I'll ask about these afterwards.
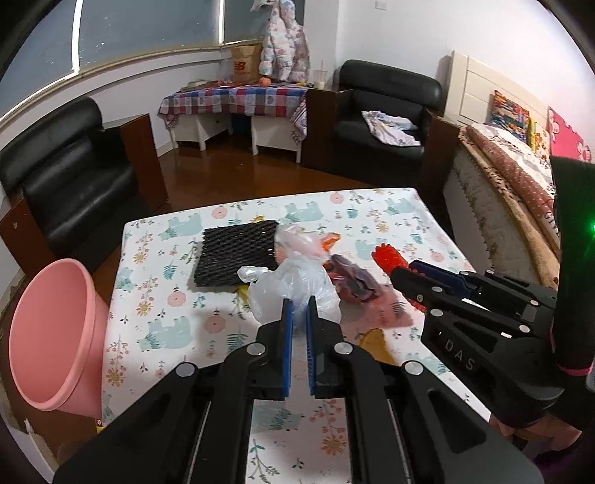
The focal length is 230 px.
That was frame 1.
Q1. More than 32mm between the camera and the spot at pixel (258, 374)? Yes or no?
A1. Yes.

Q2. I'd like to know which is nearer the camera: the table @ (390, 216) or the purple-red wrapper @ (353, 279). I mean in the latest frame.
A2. the purple-red wrapper

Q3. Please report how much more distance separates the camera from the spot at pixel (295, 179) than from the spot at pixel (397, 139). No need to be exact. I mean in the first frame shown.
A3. I'd say 301mm.

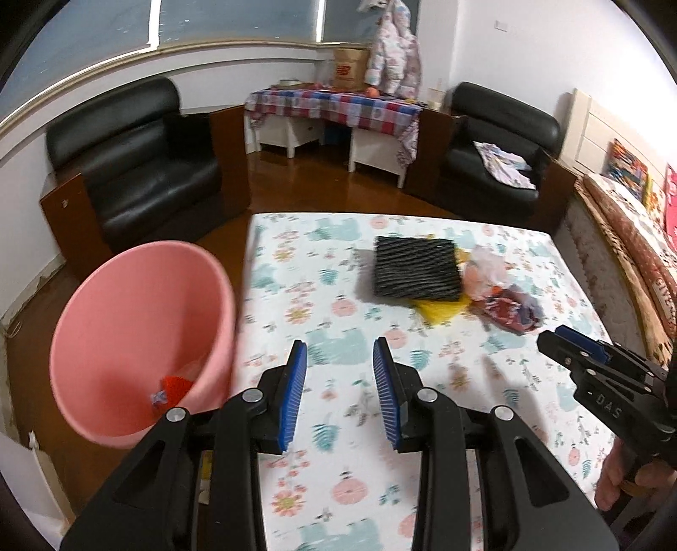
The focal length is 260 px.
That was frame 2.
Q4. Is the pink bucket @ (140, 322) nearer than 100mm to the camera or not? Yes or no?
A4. No.

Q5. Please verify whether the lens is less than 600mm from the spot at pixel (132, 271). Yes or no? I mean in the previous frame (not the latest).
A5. Yes.

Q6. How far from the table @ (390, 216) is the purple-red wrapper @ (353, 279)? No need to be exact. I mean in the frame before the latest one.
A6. That's roughly 182mm.

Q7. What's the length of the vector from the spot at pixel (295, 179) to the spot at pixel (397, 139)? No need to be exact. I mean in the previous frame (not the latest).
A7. Straight line: 671mm.

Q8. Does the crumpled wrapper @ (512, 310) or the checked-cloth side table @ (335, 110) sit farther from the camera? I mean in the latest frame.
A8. The checked-cloth side table is farther.

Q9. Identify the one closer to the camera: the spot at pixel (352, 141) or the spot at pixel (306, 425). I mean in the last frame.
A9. That would be the spot at pixel (306, 425).

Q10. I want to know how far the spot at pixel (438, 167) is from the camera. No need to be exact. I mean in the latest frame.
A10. It's roughly 1254mm from the lens.

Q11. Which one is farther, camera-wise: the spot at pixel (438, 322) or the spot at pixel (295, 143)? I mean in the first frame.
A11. The spot at pixel (295, 143).

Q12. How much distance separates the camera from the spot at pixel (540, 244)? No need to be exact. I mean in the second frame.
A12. The camera is 372mm from the spot at pixel (540, 244).

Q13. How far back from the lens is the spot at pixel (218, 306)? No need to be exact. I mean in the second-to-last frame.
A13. Roughly 234mm from the viewpoint.

